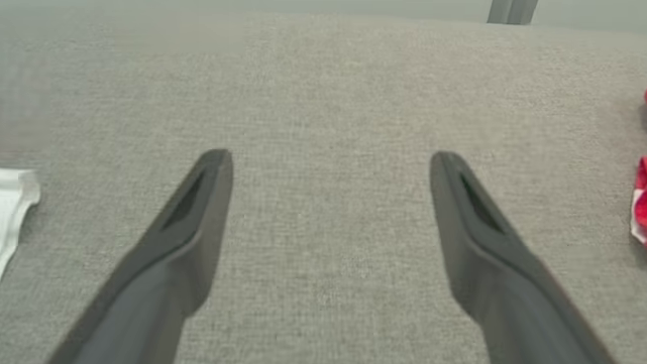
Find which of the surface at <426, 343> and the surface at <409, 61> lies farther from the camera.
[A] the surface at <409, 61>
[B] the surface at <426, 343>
[A] the surface at <409, 61>

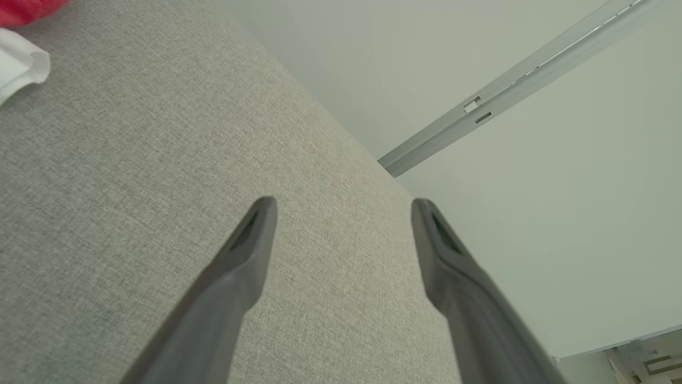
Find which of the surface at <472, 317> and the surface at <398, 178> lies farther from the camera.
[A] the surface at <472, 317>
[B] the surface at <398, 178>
[B] the surface at <398, 178>

